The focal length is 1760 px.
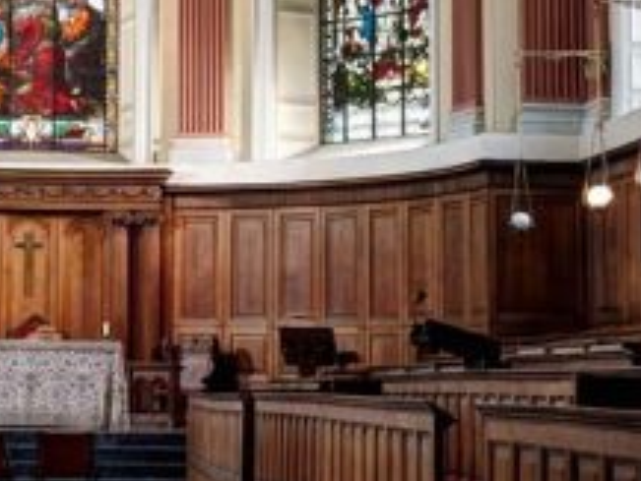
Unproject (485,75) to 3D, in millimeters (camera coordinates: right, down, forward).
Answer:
(1950, -1990, 21777)

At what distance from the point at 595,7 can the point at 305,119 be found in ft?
15.9

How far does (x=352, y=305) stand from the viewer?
22.8 m

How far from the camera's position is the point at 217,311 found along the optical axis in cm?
2338

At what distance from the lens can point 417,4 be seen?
24.1 m

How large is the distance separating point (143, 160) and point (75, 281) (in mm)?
2088

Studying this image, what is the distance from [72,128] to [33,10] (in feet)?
5.94

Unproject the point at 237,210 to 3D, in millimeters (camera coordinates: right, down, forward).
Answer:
(-1100, -393, 23564)

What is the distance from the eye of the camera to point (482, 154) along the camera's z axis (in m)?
21.2

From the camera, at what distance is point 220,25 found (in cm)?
2414

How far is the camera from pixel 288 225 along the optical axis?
76.6 feet

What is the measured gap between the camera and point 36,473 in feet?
55.4

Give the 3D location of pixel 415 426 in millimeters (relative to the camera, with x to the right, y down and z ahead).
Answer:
(409, 827, 7991)

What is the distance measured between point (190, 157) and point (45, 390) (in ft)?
16.4

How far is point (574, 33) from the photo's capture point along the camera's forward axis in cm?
2142

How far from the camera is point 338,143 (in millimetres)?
24340

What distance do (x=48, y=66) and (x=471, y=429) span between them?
49.0ft

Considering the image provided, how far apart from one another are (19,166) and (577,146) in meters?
7.29
